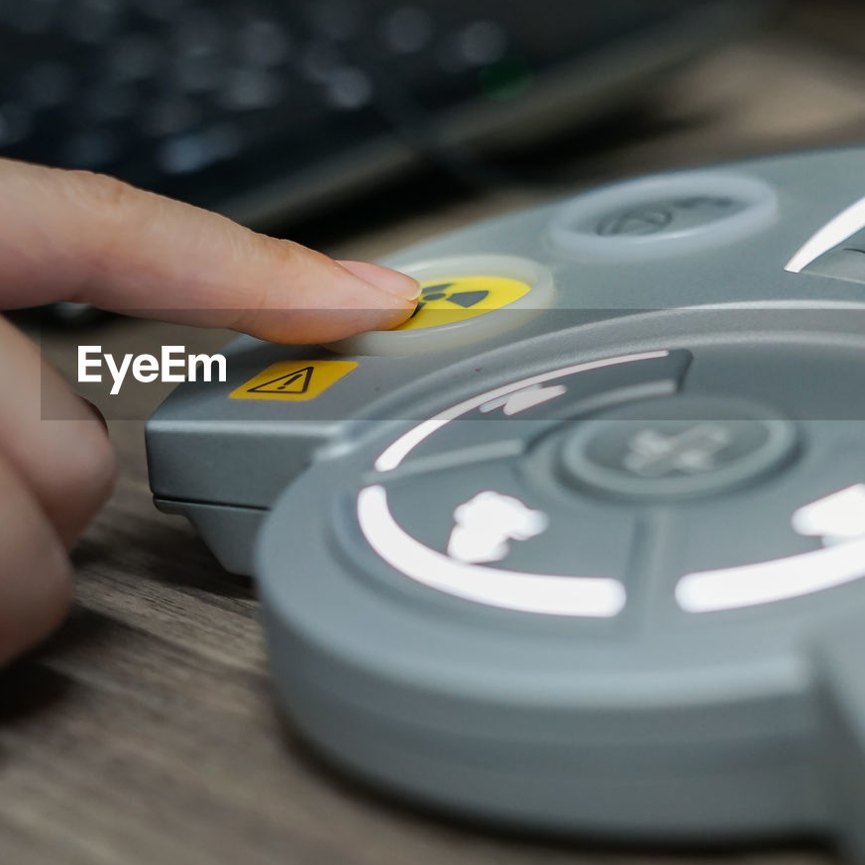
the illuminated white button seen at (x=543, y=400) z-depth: 249mm.
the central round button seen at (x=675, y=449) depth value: 229mm.
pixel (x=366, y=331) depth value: 279mm.
